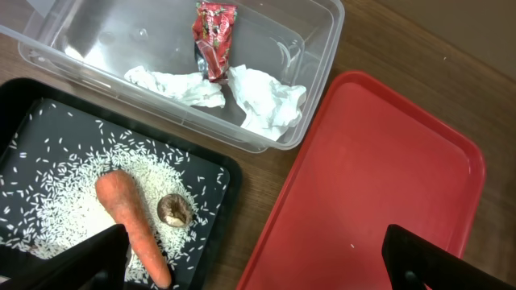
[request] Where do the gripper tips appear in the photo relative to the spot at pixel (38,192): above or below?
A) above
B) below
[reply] B
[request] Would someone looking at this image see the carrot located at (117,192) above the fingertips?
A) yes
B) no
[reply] A
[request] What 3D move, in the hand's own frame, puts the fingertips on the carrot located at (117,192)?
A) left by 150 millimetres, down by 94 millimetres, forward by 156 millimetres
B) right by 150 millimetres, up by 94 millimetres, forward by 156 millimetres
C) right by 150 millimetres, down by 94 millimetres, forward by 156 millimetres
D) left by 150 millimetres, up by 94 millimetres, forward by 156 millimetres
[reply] A
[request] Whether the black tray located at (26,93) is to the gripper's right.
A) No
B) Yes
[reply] A
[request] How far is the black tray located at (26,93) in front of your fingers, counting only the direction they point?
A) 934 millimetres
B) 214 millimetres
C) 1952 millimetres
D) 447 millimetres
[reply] B
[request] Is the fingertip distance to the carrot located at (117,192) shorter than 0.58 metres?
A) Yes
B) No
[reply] A
